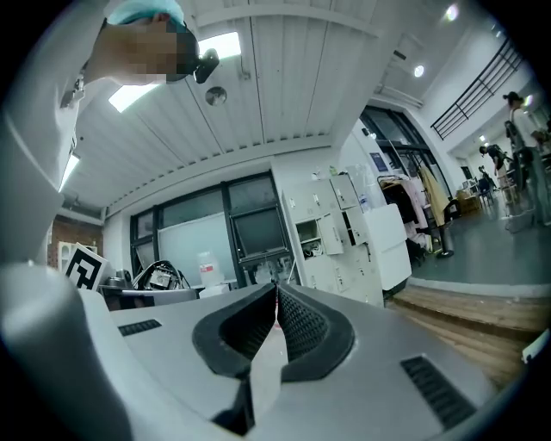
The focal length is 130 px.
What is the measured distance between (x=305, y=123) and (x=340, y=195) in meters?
1.338

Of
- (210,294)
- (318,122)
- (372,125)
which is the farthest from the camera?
(372,125)

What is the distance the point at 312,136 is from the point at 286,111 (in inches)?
31.00

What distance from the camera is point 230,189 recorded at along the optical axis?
7.834 ft

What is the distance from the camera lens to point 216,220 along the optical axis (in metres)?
2.214

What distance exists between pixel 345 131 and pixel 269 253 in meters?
2.357

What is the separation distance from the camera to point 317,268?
1.302 m

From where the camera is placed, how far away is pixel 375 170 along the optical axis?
204.4 cm

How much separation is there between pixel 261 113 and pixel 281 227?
1.754 meters

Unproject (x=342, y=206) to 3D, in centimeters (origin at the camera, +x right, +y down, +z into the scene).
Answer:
(78.6, -16.3, 143.5)

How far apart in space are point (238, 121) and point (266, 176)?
1091mm

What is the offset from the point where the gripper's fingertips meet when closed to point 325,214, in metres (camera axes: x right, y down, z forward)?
(0.571, -0.122, 1.327)

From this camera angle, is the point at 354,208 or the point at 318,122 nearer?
the point at 354,208

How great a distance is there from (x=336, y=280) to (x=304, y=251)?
1.641ft

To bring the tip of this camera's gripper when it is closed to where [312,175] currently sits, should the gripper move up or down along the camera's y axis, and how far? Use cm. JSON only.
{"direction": "up", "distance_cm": 61.8}

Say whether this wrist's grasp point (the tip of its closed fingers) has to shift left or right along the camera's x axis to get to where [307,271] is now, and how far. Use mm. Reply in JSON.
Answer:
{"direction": "right", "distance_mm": 345}

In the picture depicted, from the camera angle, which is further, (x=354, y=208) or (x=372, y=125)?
(x=372, y=125)

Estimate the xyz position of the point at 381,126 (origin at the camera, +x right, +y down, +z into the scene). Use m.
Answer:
(3.157, -2.795, 2.715)

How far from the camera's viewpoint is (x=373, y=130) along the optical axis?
2677 mm

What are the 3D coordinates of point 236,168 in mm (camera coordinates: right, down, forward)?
(-662, -870, 2057)

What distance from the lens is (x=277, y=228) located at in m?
2.237

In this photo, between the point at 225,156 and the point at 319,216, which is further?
the point at 225,156

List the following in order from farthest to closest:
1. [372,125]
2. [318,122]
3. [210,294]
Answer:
[372,125], [318,122], [210,294]

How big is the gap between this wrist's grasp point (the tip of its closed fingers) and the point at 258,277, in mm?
2248

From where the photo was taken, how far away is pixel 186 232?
217.7 cm

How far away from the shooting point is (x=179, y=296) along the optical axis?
0.431ft

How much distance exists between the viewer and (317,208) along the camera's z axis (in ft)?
4.758
